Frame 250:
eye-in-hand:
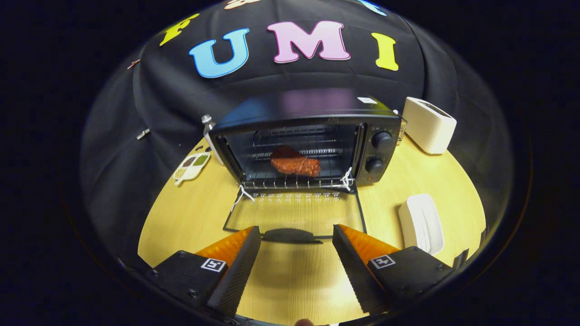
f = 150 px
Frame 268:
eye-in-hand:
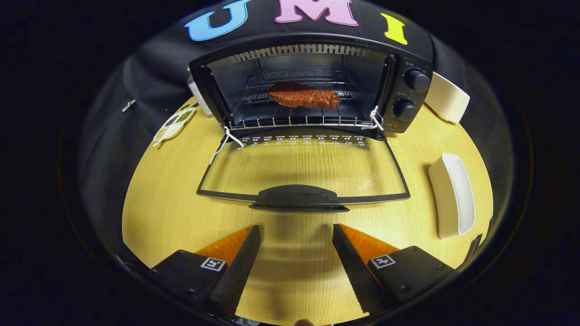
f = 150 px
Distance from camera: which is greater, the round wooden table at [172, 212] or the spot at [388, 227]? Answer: The round wooden table at [172, 212].
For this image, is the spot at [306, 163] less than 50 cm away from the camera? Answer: yes
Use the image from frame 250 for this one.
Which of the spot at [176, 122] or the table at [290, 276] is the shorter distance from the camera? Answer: The table at [290, 276] is closer to the camera.
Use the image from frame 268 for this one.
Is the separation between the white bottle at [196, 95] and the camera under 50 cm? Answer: yes
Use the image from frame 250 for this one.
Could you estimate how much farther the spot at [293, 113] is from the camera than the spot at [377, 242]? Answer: Something like 12.3 cm.
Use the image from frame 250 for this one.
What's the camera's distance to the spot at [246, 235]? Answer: Maybe 12.2 cm.
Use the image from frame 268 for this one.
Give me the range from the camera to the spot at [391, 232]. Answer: The depth is 14.2 cm.
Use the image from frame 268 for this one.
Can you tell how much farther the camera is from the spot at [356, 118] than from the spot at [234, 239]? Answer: It's 9.7 cm deeper.
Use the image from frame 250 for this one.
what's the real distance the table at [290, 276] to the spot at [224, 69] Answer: Straight line: 85.9 cm.
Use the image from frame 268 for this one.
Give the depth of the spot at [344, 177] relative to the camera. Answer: It's roughly 19.5 cm from the lens.
